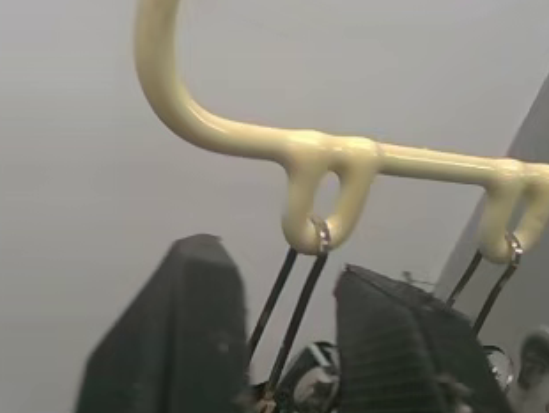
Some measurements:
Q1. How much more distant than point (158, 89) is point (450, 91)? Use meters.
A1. about 0.71 m

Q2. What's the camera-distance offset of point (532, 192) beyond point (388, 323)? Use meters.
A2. about 0.05 m

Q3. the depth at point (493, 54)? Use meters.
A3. about 0.85 m

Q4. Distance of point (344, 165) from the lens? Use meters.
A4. about 0.12 m

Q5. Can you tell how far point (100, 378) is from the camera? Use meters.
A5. about 0.07 m

